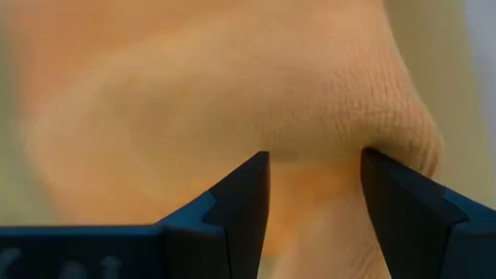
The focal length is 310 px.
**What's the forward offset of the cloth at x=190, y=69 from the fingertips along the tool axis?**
~1.8 in.

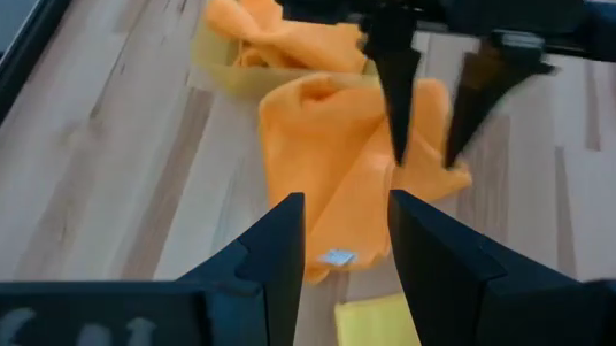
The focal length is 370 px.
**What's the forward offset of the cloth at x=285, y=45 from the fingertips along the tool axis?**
~10.6 in.

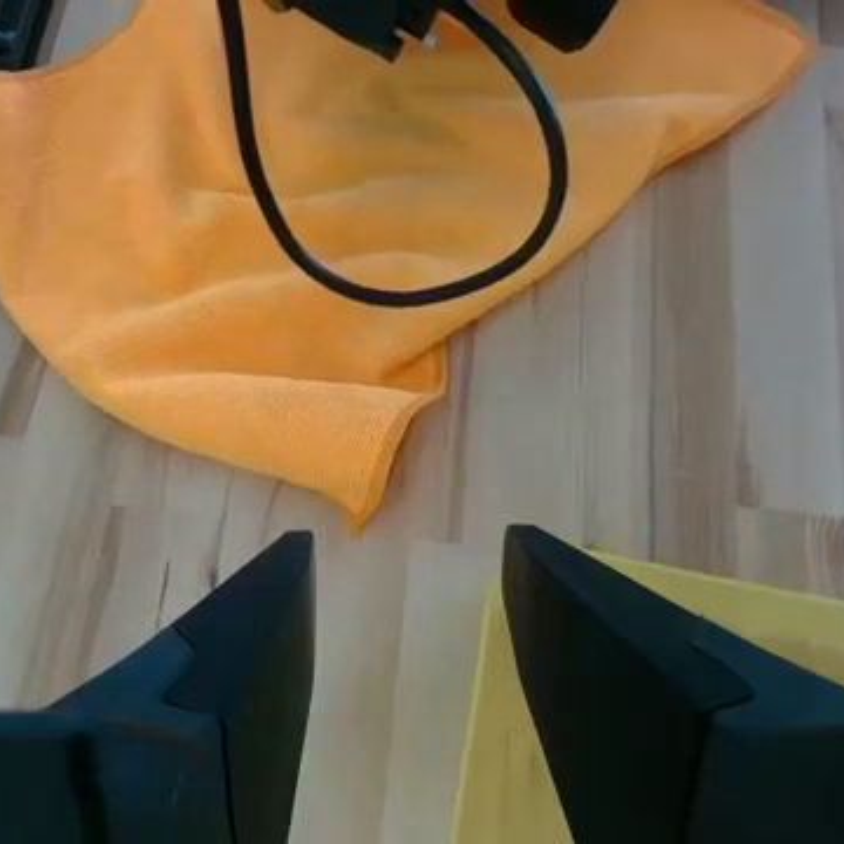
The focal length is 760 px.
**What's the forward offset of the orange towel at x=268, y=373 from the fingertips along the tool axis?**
~8.8 in.

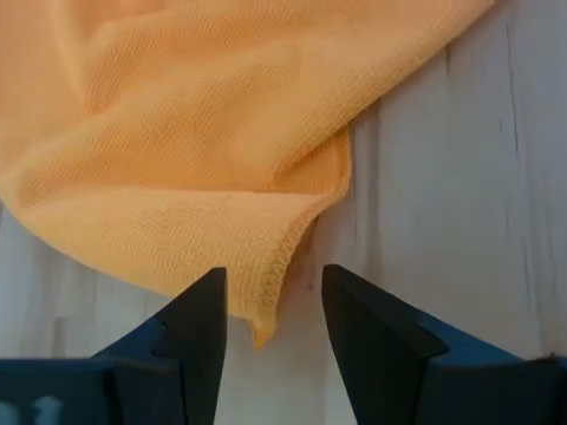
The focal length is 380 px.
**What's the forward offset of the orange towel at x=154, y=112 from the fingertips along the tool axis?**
~3.1 in.

